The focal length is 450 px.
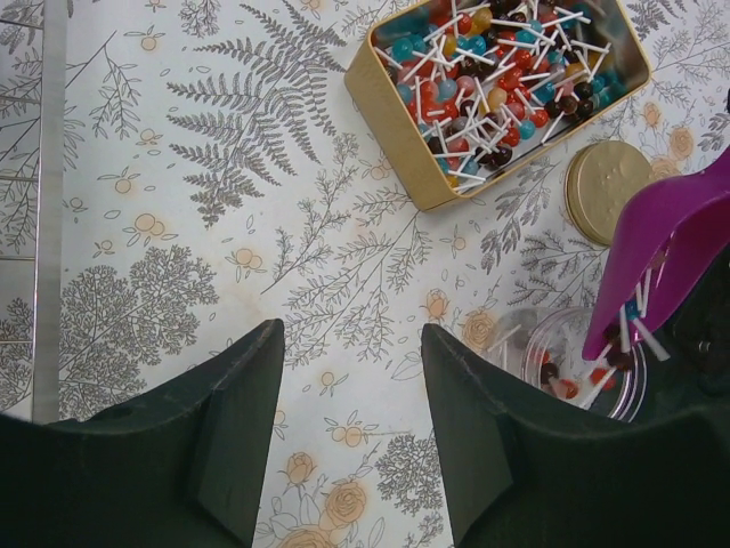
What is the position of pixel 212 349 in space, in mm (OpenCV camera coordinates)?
(-86, 43, 269)

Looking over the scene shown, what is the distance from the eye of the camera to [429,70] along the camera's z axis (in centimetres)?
30.3

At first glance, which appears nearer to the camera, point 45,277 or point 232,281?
point 45,277

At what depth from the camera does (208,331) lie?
26.9 cm

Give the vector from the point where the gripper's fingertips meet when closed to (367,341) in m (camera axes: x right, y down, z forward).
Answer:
(0.009, 0.024, 0.148)

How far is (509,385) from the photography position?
0.091m

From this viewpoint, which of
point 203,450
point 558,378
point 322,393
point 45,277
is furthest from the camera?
point 558,378

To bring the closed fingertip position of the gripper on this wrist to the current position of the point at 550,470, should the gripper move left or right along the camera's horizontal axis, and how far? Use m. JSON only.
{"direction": "right", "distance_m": 0.025}

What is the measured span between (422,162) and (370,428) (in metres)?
0.173

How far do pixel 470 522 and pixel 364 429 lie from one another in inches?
8.34

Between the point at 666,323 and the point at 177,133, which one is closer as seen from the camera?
the point at 177,133

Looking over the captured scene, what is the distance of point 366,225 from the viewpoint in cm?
30.1

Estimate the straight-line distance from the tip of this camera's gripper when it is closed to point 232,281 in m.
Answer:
0.146

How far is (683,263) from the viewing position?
0.810 ft

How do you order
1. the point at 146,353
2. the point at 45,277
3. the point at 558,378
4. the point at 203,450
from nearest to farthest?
the point at 203,450, the point at 45,277, the point at 146,353, the point at 558,378

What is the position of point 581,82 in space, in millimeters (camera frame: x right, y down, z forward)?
(172, -149, 339)

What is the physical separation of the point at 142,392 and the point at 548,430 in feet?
0.823

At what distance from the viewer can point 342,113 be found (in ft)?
0.983

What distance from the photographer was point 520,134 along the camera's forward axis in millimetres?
321

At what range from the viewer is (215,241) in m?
0.272

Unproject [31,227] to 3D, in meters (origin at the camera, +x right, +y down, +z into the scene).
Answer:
(-0.179, -0.028, 0.244)

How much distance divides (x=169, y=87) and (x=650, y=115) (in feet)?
1.254

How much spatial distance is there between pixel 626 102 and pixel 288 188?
29.8 cm

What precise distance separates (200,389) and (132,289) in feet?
0.648

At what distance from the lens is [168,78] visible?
0.269 meters

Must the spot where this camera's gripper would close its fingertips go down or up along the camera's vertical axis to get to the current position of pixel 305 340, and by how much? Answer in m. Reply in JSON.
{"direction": "down", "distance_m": 0.022}
